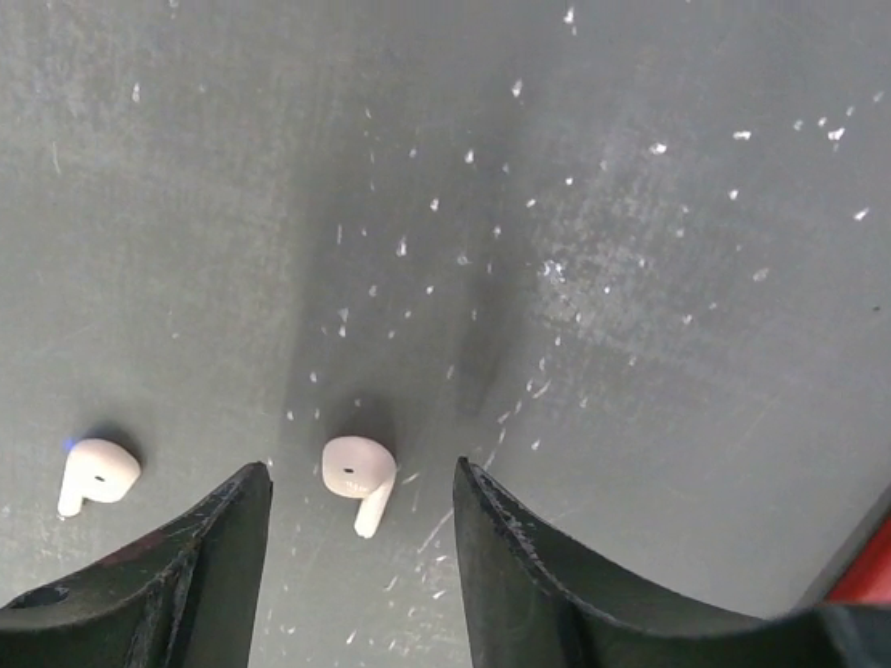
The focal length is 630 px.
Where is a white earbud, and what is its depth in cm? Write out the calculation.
Position in the image: (100, 472)
Edge pixels: (65, 474), (131, 488)
Span in pixels = sqrt((131 - 65)^2 + (488 - 474)^2) = 67 px
Physical span ≈ 1.7 cm
Depth = focal length * physical span / span in pixels = 630 * 1.7 / 67 = 16.0 cm
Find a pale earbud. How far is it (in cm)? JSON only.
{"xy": [357, 464], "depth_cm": 15.2}
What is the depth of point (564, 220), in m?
0.133
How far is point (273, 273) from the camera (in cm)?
14.4
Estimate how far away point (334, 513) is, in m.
0.173
